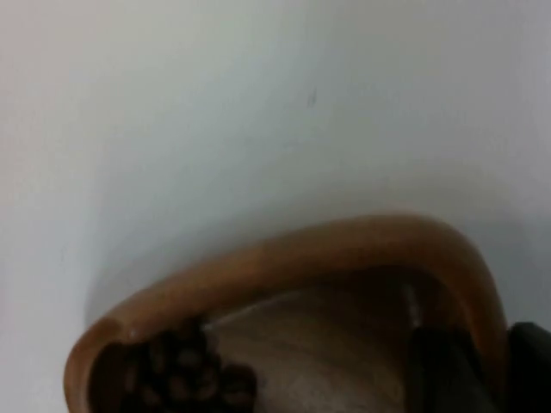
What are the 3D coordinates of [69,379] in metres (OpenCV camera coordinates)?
(-0.045, 0.035, 0.116)

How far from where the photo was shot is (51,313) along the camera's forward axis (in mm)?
130

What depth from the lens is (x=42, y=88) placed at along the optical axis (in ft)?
0.405

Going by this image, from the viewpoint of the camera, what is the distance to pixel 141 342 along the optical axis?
4.44 inches

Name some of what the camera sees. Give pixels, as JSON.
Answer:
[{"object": "cup", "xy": [284, 259]}]

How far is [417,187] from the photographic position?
124 millimetres

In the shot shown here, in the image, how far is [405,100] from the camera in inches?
4.81

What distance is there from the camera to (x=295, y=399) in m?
0.120

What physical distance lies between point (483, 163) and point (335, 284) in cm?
4.6

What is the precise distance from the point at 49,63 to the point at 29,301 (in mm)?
57

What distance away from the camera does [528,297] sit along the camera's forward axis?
0.417 ft

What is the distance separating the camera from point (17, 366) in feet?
0.433

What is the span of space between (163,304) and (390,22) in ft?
0.263

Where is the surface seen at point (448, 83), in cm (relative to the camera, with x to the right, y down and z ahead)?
(4.0, -3.2, 12.1)

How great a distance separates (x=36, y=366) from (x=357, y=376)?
7.9 cm

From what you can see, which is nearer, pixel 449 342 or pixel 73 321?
pixel 449 342

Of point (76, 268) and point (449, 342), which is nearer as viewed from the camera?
point (449, 342)
